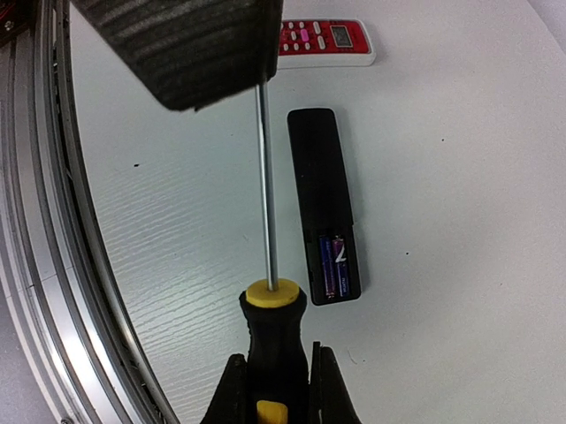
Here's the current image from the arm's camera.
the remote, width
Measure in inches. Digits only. 1.5
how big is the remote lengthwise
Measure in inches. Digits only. 5.9
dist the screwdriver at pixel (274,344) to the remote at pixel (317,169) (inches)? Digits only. 6.5
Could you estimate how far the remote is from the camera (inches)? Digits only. 8.8
